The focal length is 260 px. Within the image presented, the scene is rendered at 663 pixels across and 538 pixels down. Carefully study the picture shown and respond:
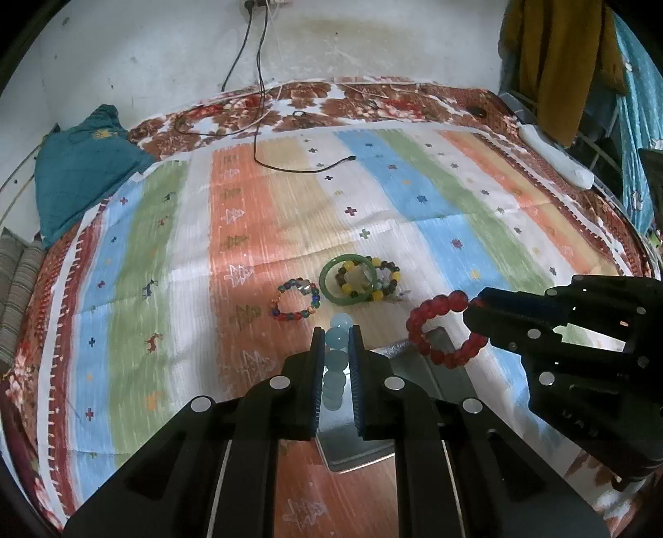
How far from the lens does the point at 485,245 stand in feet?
1.252

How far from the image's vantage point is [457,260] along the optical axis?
0.358m

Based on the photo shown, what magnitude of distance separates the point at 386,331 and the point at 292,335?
110 millimetres

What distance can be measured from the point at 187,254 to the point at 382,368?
0.354 m

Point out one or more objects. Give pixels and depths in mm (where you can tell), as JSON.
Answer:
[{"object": "black cable", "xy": [292, 171]}, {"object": "pale blue bead bracelet", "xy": [337, 356]}, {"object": "striped cloth", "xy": [435, 215], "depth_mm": 410}, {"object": "shiny metal tin", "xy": [412, 368]}, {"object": "white power strip", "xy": [555, 157]}, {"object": "multicolour bead bracelet", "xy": [296, 301]}]

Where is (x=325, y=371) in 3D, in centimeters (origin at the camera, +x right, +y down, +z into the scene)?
(-0.5, 4.8, 11.8)

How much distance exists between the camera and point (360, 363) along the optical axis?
89 millimetres

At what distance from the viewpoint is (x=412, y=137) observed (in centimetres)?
62.8

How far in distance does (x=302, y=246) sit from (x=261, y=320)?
127 millimetres

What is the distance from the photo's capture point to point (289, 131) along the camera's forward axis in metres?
0.603

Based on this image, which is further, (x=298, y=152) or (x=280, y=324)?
(x=298, y=152)

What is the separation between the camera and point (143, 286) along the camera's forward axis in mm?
300

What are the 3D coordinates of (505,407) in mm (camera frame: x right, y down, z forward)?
(199, 158, 219)

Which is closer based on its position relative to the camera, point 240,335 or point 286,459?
point 286,459

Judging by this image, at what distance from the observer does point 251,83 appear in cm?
70.5

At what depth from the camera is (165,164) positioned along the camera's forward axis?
1.639ft

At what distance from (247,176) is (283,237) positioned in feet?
0.647

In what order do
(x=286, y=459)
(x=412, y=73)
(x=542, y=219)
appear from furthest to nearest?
1. (x=412, y=73)
2. (x=542, y=219)
3. (x=286, y=459)
